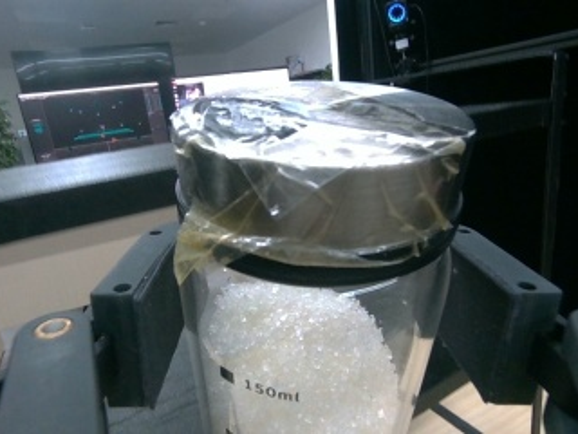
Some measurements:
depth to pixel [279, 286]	0.068 m.
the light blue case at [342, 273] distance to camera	Not found.
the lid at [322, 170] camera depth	0.060 m.
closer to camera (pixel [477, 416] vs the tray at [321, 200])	Not visible.
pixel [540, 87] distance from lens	0.960 m.
